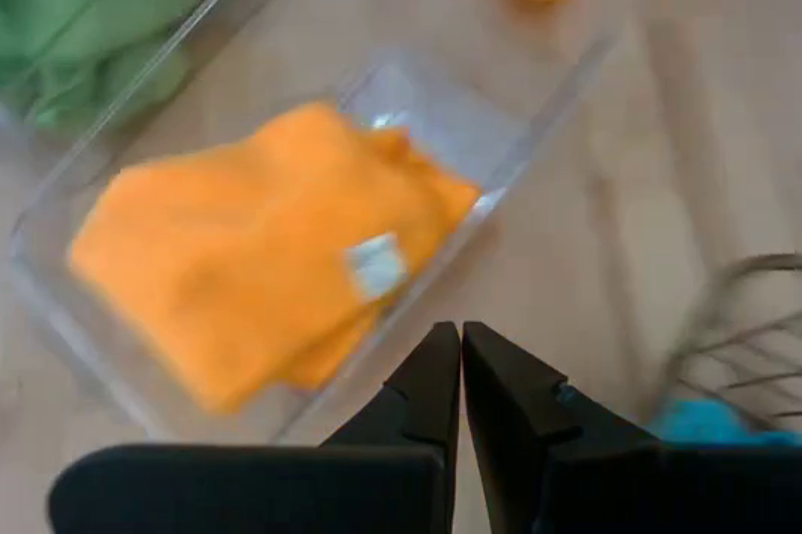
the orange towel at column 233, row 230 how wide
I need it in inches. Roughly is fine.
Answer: roughly 5 inches
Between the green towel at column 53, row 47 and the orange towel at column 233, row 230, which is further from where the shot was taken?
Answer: the green towel
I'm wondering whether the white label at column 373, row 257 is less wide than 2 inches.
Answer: yes
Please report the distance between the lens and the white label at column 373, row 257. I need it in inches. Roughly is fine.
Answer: roughly 9 inches
